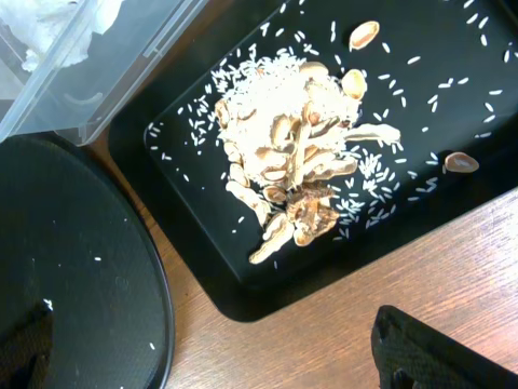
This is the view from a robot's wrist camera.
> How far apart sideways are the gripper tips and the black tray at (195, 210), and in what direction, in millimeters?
14 millimeters left
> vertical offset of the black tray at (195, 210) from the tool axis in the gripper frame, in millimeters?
65 millimeters down
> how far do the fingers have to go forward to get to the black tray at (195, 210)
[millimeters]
194 millimeters
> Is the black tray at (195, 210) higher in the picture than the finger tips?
yes
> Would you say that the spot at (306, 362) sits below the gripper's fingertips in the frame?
yes
